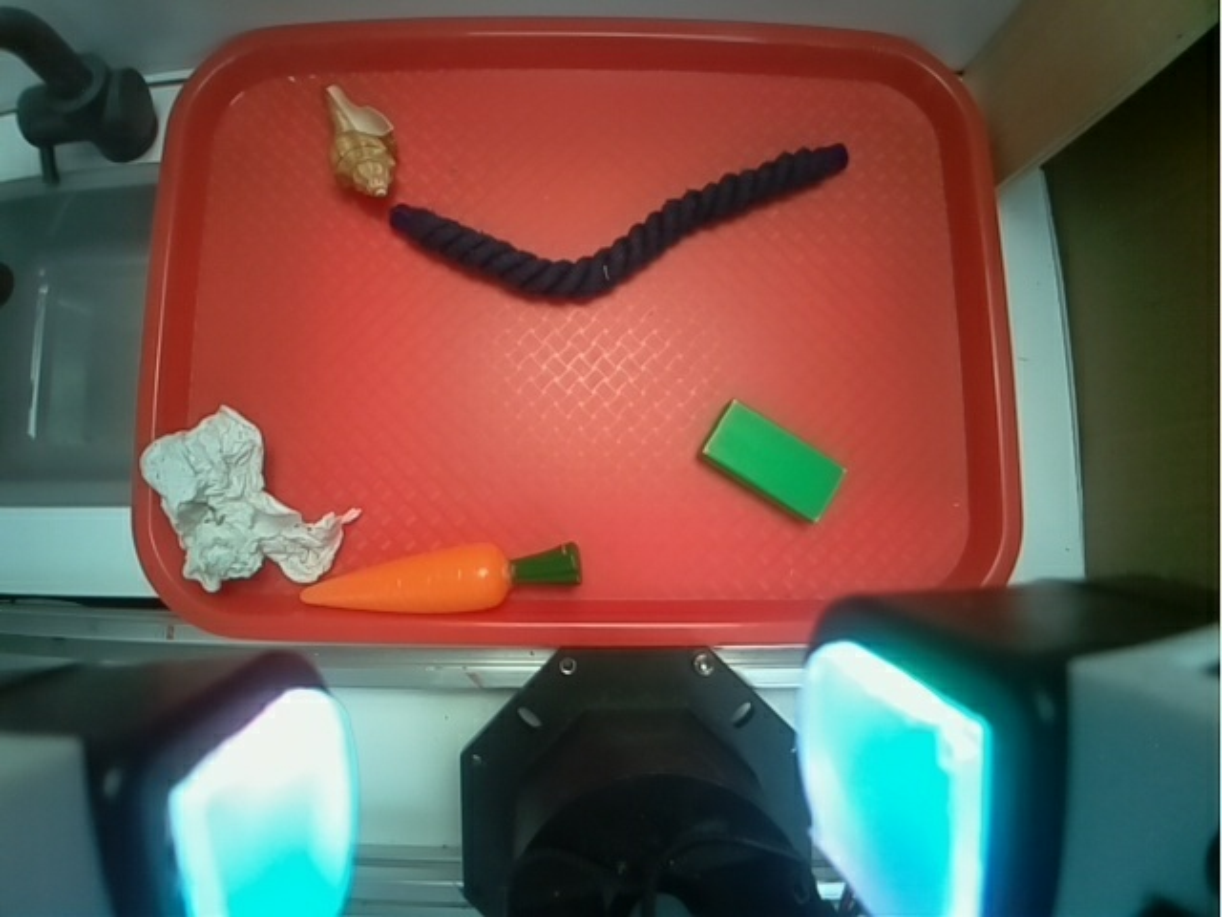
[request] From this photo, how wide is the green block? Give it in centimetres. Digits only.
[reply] 3
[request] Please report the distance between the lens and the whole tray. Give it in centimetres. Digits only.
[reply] 29
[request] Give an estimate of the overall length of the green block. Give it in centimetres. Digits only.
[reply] 6
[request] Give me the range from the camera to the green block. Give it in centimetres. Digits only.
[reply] 28
